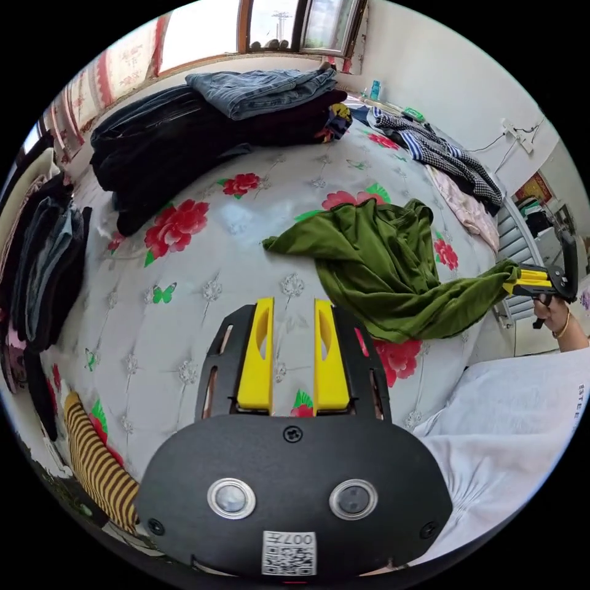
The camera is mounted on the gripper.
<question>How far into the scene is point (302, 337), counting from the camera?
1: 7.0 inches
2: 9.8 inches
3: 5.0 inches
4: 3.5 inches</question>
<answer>2: 9.8 inches</answer>
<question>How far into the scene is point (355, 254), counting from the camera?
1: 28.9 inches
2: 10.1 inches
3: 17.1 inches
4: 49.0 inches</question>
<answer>2: 10.1 inches</answer>
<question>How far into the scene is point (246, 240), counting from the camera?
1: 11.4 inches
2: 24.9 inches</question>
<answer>1: 11.4 inches</answer>
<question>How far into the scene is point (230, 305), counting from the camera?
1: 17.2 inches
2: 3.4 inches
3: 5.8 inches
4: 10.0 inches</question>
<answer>4: 10.0 inches</answer>
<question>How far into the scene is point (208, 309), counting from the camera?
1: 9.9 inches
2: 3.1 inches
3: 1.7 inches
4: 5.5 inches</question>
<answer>1: 9.9 inches</answer>
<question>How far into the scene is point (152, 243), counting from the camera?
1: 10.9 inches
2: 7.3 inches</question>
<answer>1: 10.9 inches</answer>
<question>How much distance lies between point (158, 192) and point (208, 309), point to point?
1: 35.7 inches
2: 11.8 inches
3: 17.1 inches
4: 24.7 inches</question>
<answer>2: 11.8 inches</answer>
